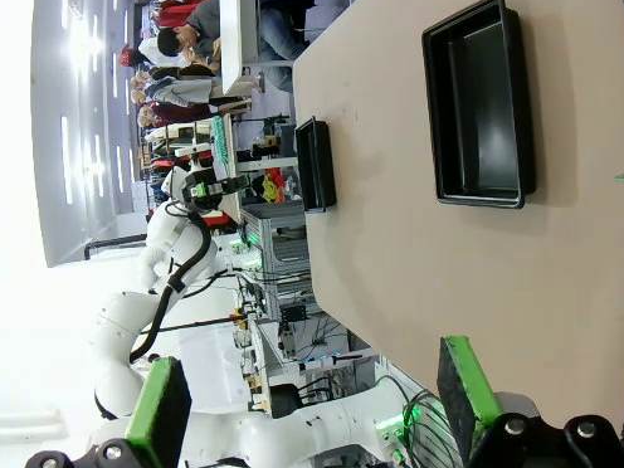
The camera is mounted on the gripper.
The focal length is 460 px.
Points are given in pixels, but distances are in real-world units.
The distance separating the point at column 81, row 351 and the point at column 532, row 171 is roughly 4221 mm.
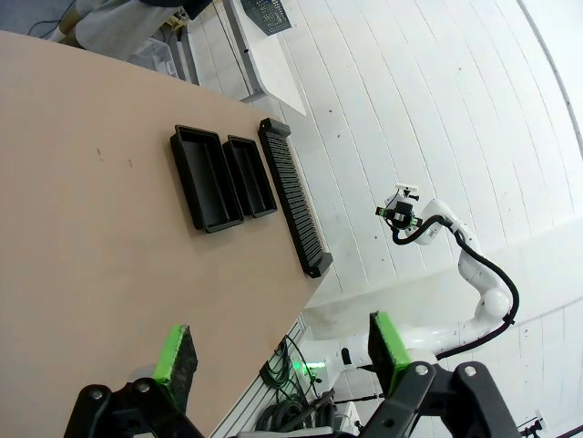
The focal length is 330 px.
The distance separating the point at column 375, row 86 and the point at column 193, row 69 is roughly 1319 mm.
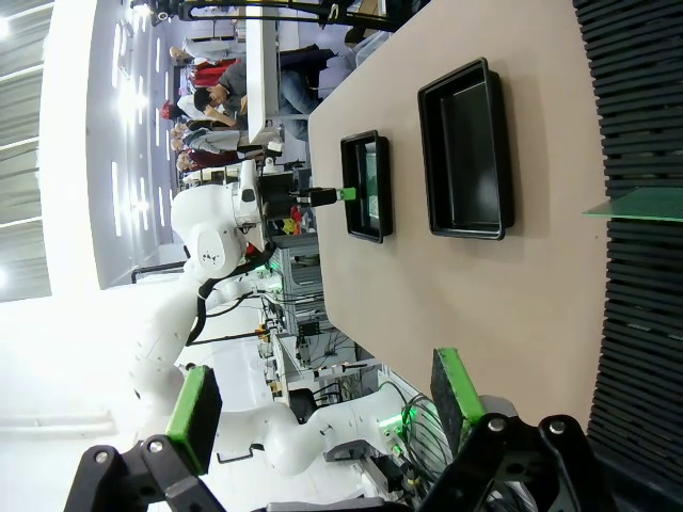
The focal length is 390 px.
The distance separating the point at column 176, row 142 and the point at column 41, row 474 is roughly 4594 mm.
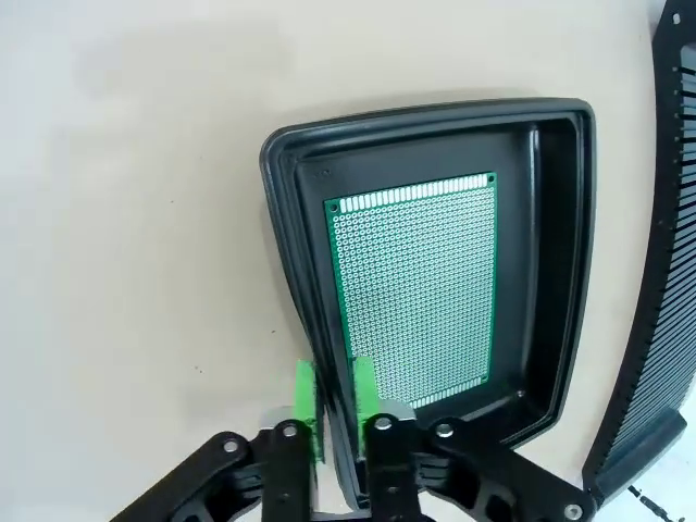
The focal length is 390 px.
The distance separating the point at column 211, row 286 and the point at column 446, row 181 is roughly 101 mm.
